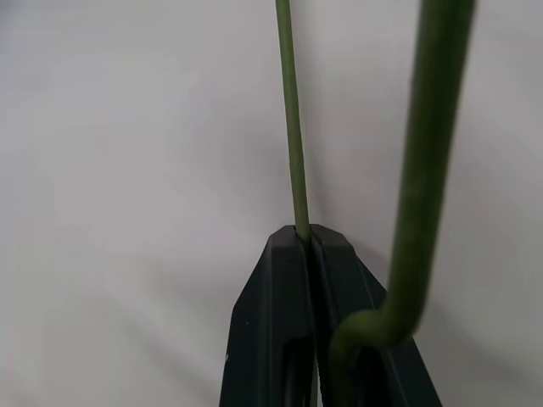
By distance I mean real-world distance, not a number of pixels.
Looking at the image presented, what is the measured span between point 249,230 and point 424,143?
5.4 centimetres

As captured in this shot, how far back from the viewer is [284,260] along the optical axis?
0.069 meters

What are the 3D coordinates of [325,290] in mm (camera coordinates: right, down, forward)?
(12, 17, 68)

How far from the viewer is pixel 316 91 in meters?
0.086

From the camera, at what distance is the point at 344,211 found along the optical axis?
9.3 centimetres

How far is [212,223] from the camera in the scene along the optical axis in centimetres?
10.1

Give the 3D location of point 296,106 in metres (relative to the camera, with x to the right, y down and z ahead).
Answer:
(0.007, -0.024, 0.083)

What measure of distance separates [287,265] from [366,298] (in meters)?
0.017

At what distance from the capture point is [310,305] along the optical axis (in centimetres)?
6.5

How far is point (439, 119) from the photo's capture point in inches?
3.53

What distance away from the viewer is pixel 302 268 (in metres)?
0.069

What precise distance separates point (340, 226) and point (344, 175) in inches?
0.57

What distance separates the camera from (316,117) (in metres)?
0.088

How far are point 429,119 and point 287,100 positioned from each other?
1.57 inches

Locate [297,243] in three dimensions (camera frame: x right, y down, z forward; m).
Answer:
(0.007, 0.009, 0.074)

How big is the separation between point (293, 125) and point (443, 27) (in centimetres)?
4.8

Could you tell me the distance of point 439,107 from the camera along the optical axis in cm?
9.0
